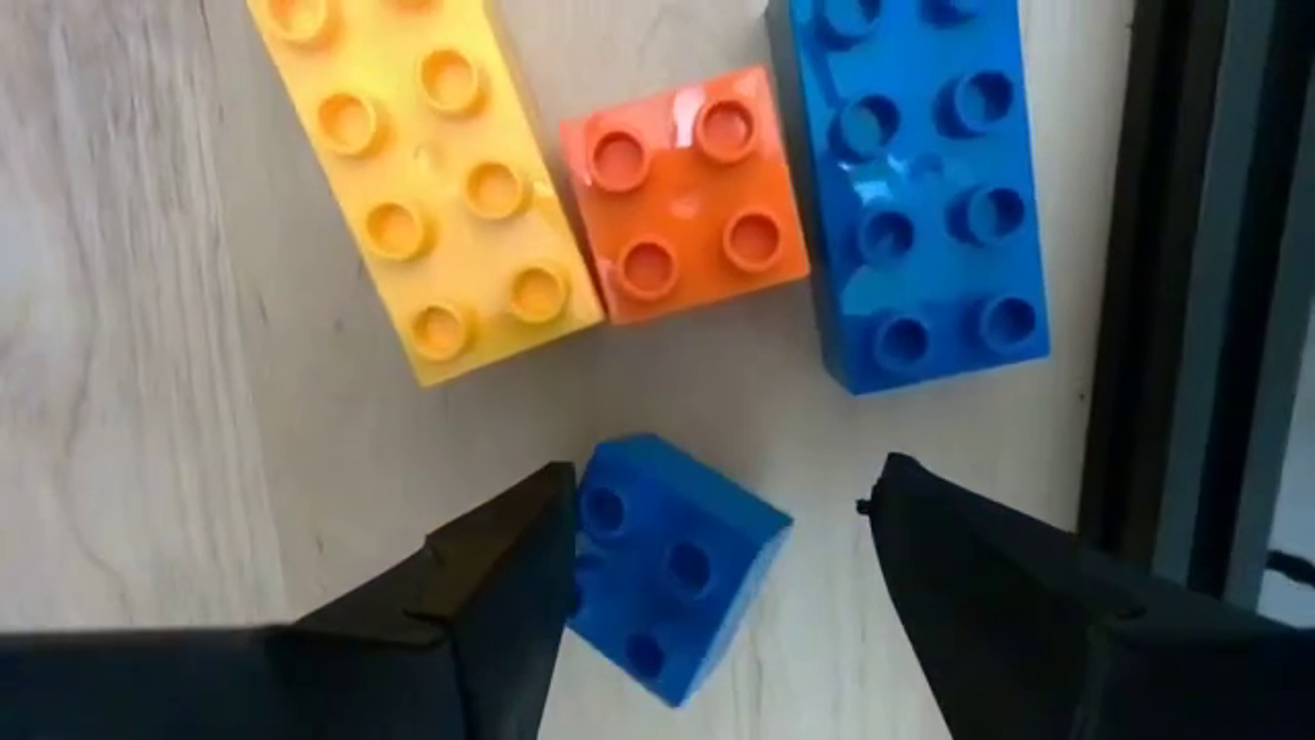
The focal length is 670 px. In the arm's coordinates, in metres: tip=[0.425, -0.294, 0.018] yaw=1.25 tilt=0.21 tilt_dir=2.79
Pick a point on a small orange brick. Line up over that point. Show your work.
Small orange brick: pixel (689, 190)
Where the gripper would land: (724, 487)
Offset right in the image ≈ -0.006 m
Offset up in the image ≈ 0.046 m
Image right, in the arm's axes = (cos(yaw), sin(yaw)) = (cos(1.25), sin(1.25)) = (0.315, 0.949)
Image up, in the arm's axes = (-sin(yaw), cos(yaw)) = (-0.949, 0.315)
Move = offset right × image right + offset up × image up = -0.006 × (0.315, 0.949) + 0.046 × (-0.949, 0.315) = (-0.046, 0.009) m
New position = tip + move = (0.425, -0.294) + (-0.046, 0.009) = (0.379, -0.285) m
Length of the move = √((-0.046)² + 0.009²) = 0.047 m
Lined up to begin with (within 0.02 m)? 0.047 ≥ 0.02, so no
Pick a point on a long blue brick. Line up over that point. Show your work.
Long blue brick: pixel (917, 186)
Where the gripper would land: (724, 487)
Offset right in the image ≈ 0.027 m
Offset up in the image ≈ 0.047 m
Image right, in the arm's axes = (cos(yaw), sin(yaw)) = (cos(1.25), sin(1.25)) = (0.315, 0.949)
Image up, in the arm's axes = (-sin(yaw), cos(yaw)) = (-0.949, 0.315)
Move = offset right × image right + offset up × image up = 0.027 × (0.315, 0.949) + 0.047 × (-0.949, 0.315) = (-0.036, 0.040) m
New position = tip + move = (0.425, -0.294) + (-0.036, 0.040) = (0.389, -0.254) m
Length of the move = √((-0.036)² + 0.040²) = 0.054 m
Lined up to begin with (within 0.02 m)? 0.054 ≥ 0.02, so no
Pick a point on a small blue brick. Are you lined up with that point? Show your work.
Small blue brick: pixel (668, 560)
Where the gripper would land: (724, 487)
Offset right in the image ≈ -0.009 m
Offset up in the image ≈ -0.009 m
Image right, in the arm's axes = (cos(yaw), sin(yaw)) = (cos(1.25), sin(1.25)) = (0.315, 0.949)
Image up, in the arm's axes = (-sin(yaw), cos(yaw)) = (-0.949, 0.315)
Move = offset right × image right + offset up × image up = -0.009 × (0.315, 0.949) + (-0.009) × (-0.949, 0.315) = (0.006, -0.011) m
New position = tip + move = (0.425, -0.294) + (0.006, -0.011) = (0.431, -0.305) m
Length of the move = √(0.006² + (-0.011)²) = 0.013 m
Lined up (within 0.02 m)? 0.013 < 0.02, so yes
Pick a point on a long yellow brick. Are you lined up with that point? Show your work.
Long yellow brick: pixel (420, 186)
Where the gripper would land: (724, 487)
Offset right in the image ≈ -0.045 m
Offset up in the image ≈ 0.046 m
Image right, in the arm's axes = (cos(yaw), sin(yaw)) = (cos(1.25), sin(1.25)) = (0.315, 0.949)
Image up, in the arm's axes = (-sin(yaw), cos(yaw)) = (-0.949, 0.315)
Move = offset right × image right + offset up × image up = -0.045 × (0.315, 0.949) + 0.046 × (-0.949, 0.315) = (-0.058, -0.028) m
New position = tip + move = (0.425, -0.294) + (-0.058, -0.028) = (0.367, -0.322) m
Length of the move = √((-0.058)² + (-0.028)²) = 0.064 m
Lined up (within 0.02 m)? 0.064 ≥ 0.02, so no
